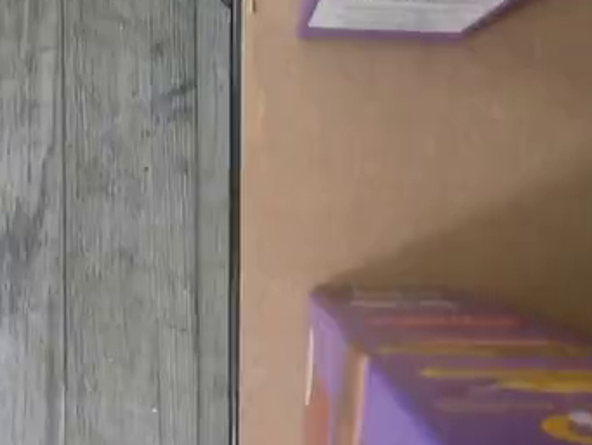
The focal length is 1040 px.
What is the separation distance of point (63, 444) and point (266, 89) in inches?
6.09

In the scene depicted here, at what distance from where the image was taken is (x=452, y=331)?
21.6 centimetres

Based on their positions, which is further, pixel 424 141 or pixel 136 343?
pixel 136 343

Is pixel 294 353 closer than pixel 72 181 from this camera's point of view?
Yes

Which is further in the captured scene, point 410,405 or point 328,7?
point 328,7

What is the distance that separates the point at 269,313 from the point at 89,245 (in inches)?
3.69

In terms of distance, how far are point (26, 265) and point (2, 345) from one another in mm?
30

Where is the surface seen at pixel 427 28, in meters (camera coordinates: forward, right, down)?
(0.282, 0.035, -0.052)

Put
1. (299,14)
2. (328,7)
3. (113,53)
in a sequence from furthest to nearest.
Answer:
(113,53)
(299,14)
(328,7)

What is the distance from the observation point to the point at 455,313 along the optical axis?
24.8 cm

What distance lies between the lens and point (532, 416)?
0.135 m

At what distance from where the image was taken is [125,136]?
37.0cm

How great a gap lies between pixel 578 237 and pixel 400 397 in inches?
6.91

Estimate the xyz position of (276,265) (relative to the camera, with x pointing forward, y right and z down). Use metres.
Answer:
(0.306, -0.006, 0.012)

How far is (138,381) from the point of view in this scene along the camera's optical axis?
0.374 metres

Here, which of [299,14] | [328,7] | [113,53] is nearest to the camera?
[328,7]

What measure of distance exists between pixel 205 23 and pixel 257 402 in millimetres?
140

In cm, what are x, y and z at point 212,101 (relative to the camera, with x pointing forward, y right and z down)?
(37.2, -3.0, -4.3)

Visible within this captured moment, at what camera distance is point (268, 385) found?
0.308 m

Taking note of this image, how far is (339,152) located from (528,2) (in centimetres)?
6.9

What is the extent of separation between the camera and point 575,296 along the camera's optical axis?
0.309 metres

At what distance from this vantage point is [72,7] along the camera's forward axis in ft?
1.206

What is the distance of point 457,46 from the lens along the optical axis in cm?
30.5
